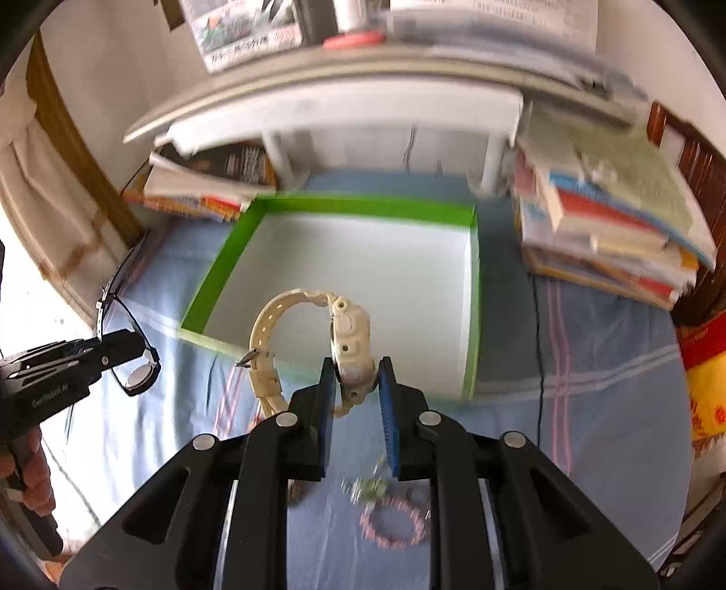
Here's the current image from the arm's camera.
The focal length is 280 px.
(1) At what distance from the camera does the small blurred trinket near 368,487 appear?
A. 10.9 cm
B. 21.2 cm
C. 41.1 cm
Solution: B. 21.2 cm
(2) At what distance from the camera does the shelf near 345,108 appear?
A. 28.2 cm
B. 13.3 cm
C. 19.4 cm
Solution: B. 13.3 cm
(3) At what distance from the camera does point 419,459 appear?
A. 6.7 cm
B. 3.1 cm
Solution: A. 6.7 cm
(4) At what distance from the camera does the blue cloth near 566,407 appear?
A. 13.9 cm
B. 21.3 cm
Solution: B. 21.3 cm
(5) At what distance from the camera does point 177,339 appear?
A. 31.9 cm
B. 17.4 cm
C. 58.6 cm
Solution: A. 31.9 cm
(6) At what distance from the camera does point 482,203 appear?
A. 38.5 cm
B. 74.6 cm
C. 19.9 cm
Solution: A. 38.5 cm
